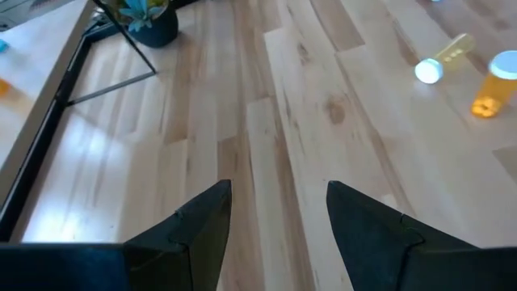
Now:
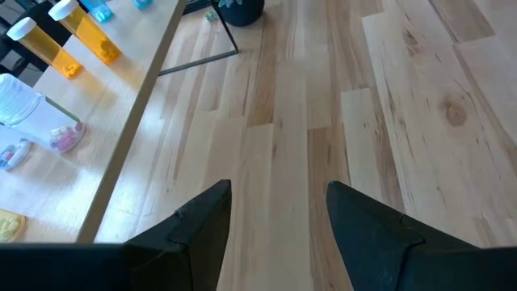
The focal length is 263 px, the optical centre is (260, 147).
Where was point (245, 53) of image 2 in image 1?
[162, 74]
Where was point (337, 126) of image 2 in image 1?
[243, 135]
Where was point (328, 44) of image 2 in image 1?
[236, 59]
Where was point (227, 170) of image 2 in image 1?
[146, 188]
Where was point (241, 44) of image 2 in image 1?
[159, 64]
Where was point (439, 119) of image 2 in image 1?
[324, 119]
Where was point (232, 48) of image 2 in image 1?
[149, 70]
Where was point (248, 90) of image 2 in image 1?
[165, 110]
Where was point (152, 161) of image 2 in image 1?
[70, 191]
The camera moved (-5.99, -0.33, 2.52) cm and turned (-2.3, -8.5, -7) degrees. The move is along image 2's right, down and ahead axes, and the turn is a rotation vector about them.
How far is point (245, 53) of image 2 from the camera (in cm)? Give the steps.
Same point in image 1: (162, 74)
Lens distortion: small
Corrected for the turn = (162, 74) rotated by (2.3, 8.5, 7) degrees = (213, 57)
Shift in x = 213 - 245 = -32 px
Pixels from centre = 213 - 260 = -47 px
Depth = (focal length * move right - pixels from centre * move ahead) / shift = (263 * (-5.99) - (-47) * 2.52) / (-32) = (-1575.37 - (-118.44)) / (-32) = -1456.93 / (-32) = 45.5 cm
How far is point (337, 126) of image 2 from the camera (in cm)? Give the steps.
Same point in image 1: (243, 135)
Lens distortion: small
Corrected for the turn = (243, 135) rotated by (2.3, 8.5, 7) degrees = (284, 125)
Shift in x = 284 - 337 = -53 px
Pixels from centre = 284 - 260 = 24 px
Depth = (focal length * move right - pixels from centre * move ahead) / shift = (263 * (-5.99) - 24 * 2.52) / (-53) = (-1575.37 - 60.48) / (-53) = -1635.85 / (-53) = 30.9 cm
